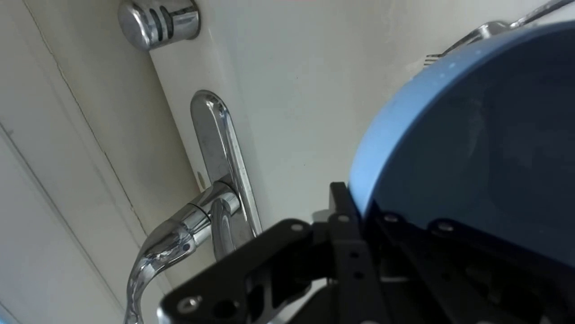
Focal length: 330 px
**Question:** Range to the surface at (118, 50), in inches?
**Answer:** 14.6 in, roughly.

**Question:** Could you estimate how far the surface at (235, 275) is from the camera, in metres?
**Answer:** The camera is 0.094 m from the surface at (235, 275).

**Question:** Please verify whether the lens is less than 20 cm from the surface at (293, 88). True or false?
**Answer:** False.

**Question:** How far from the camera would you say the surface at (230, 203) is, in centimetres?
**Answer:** Approximately 39.8 cm.

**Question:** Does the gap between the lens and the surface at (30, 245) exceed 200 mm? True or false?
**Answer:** True.

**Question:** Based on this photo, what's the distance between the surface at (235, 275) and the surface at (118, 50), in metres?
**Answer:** 0.365 m or so.

